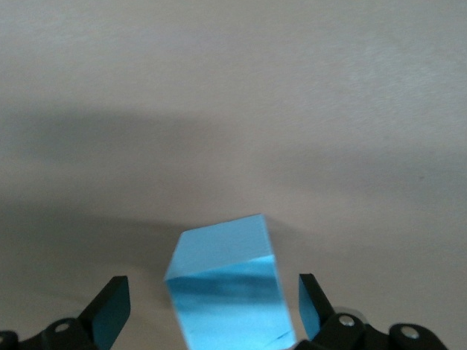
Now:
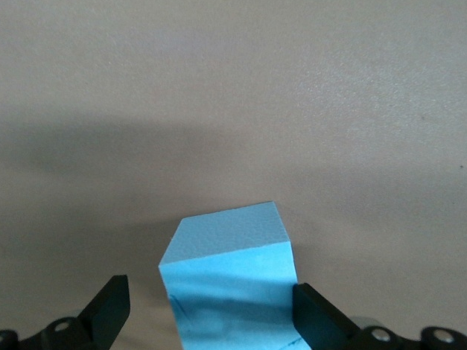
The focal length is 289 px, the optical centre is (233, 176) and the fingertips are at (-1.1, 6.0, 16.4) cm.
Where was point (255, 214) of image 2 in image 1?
[245, 227]
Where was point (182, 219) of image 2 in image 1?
[183, 232]
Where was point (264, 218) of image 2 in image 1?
[253, 232]
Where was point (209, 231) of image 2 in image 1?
[206, 245]
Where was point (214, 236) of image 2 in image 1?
[211, 250]
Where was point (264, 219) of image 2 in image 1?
[252, 233]
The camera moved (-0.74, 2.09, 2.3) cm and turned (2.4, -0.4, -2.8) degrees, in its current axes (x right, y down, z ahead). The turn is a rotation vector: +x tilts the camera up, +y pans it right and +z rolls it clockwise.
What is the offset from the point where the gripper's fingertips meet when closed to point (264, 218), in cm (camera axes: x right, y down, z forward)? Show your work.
Same point in image 1: (253, 232)
Lens distortion: small
With the camera's turn undone = (253, 232) rotated by (-2.4, 0.4, 2.8) degrees = (252, 246)
Shift in y = 246 - 218 = 28 px
Pixels from centre = 246 - 176 = 70 px
Depth = (focal length * move down - pixels from centre * move ahead) / shift = (289 * 2.09 - 70 * 2.3) / 28 = (604.01 - 161) / 28 = 443.01 / 28 = 15.8 cm
Right of the camera = (x - centre x) * depth / focal length = (264 - 233) * 15.8 / 289 = 1.7 cm
Down from the camera = (y - centre y) * depth / focal length = (218 - 176) * 15.8 / 289 = 2.3 cm
Offset = (right, down, depth) - fingertips = (1.7, 2.3, 15.8) - (-1.1, 6.0, 16.4) = (2.8, -3.7, -0.6) cm
Is that point where the fingertips would close? no
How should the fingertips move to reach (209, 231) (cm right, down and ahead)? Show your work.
Same point in image 1: (206, 245)
Lens distortion: small
With the camera's turn undone = (206, 245) rotated by (-2.4, 0.4, 2.8) degrees = (204, 257)
Shift in y = 257 - 231 = 26 px
Pixels from centre = 257 - 176 = 81 px
Depth = (focal length * move down - pixels from centre * move ahead) / shift = (289 * 2.09 - 81 * 2.3) / 26 = (604.01 - 186.3) / 26 = 417.71 / 26 = 16.1 cm
Right of the camera = (x - centre x) * depth / focal length = (209 - 233) * 16.1 / 289 = -1.3 cm
Down from the camera = (y - centre y) * depth / focal length = (231 - 176) * 16.1 / 289 = 3.1 cm
Offset = (right, down, depth) - fingertips = (-1.3, 3.1, 16.1) - (-1.1, 6.0, 16.4) = (-0.2, -2.9, -0.3) cm
Is that point where the fingertips would close? no
